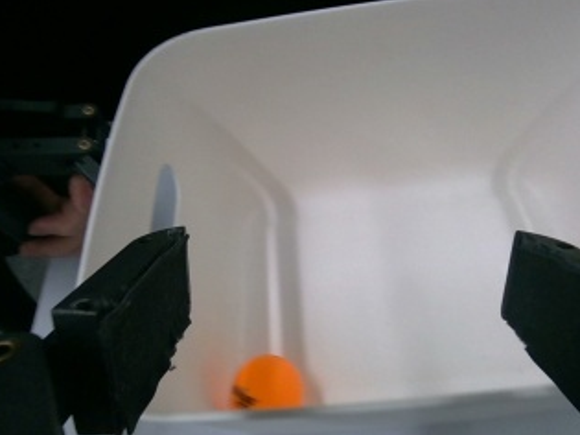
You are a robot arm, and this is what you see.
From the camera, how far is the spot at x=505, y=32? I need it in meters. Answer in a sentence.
The spot at x=505, y=32 lies at roughly 0.213m from the camera.
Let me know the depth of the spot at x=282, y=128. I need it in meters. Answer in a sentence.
Seen from the camera, the spot at x=282, y=128 lies at a depth of 0.261m.
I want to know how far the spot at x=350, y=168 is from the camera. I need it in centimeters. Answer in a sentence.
In this image, the depth of the spot at x=350, y=168 is roughly 29.6cm.
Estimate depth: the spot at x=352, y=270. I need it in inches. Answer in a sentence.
Relative to the camera, the spot at x=352, y=270 sits at a depth of 11.2in.
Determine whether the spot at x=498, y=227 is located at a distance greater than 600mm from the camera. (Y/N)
N
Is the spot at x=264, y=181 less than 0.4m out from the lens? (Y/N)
Y
